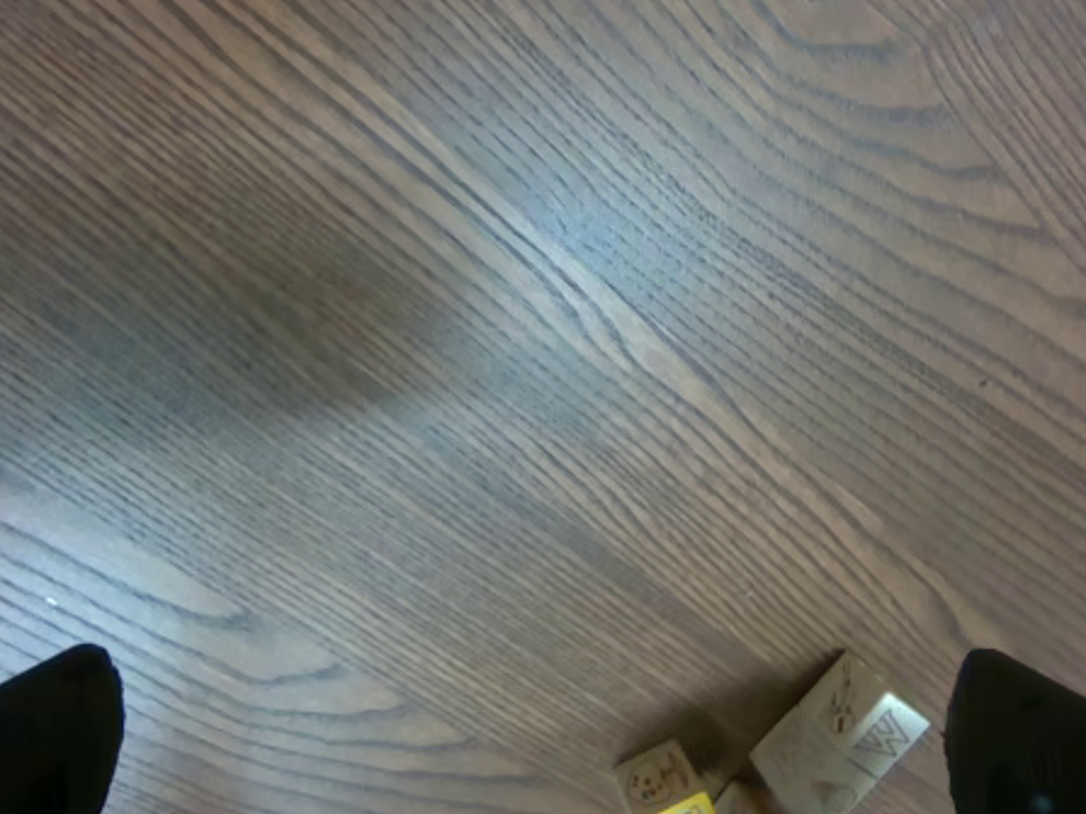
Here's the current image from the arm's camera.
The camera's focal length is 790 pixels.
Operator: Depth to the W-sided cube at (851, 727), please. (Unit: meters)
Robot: 0.301 meters
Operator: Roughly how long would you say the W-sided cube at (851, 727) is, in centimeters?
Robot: 6.1 centimeters
